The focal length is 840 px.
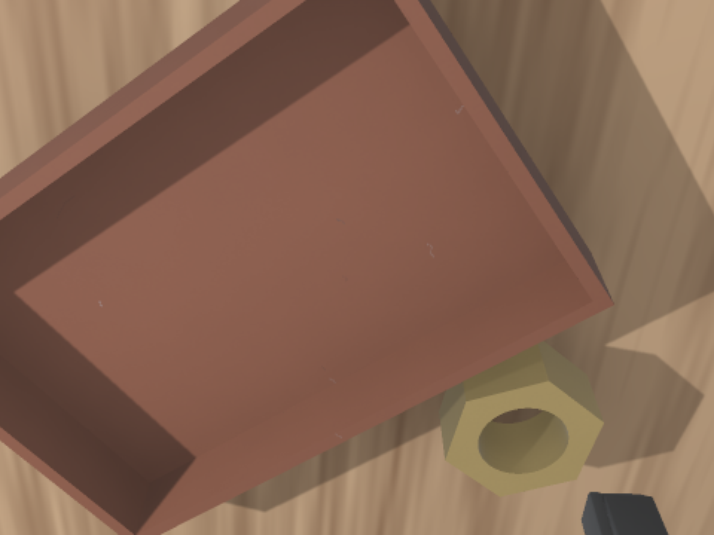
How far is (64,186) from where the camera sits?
0.172 meters

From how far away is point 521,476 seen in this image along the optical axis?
19.8cm

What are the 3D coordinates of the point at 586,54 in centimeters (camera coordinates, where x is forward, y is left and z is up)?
(16.1, -4.4, 4.1)

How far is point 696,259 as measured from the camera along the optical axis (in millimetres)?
186

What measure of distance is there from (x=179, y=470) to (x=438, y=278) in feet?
0.282

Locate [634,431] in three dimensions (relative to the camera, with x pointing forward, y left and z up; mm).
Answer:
(214, -70, -42)

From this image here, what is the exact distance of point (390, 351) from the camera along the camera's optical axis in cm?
19.6

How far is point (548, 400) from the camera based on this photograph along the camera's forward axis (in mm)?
185

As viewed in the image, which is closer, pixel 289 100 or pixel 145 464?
pixel 289 100

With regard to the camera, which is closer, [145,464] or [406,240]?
[406,240]

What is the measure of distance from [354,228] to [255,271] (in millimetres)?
24

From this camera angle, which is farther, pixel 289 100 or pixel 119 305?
pixel 119 305

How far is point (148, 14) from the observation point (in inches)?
6.15

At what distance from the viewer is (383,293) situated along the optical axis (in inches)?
7.35

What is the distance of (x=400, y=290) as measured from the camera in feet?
0.611

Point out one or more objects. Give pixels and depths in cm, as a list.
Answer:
- nut (528, 440): 20.6 cm
- tray (241, 260): 18.2 cm

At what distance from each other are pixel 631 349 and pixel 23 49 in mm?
148

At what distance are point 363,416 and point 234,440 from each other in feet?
0.137
